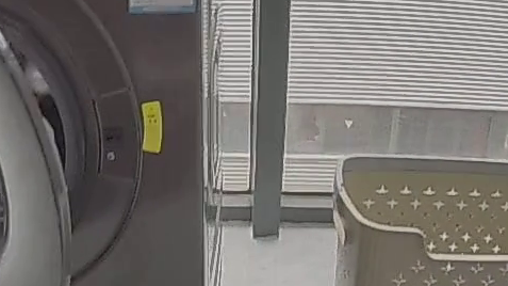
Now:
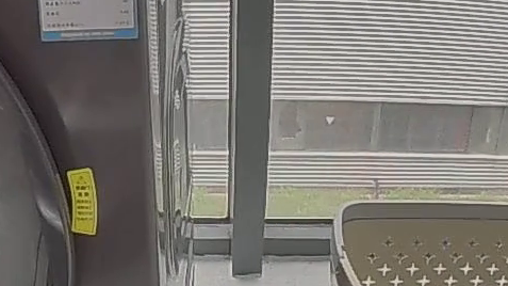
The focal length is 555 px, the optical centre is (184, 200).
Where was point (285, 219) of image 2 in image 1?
[300, 192]
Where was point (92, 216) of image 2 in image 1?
[158, 137]
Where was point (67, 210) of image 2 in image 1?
[137, 138]
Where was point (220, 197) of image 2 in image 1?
[244, 179]
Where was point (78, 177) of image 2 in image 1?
[149, 108]
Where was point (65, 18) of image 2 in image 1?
out of view
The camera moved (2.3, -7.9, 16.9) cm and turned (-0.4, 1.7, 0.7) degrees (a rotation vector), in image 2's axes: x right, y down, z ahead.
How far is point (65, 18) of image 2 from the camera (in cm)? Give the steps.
Match in image 1: out of view, so can't triangulate
Depth by eye ≈ 35.4 cm
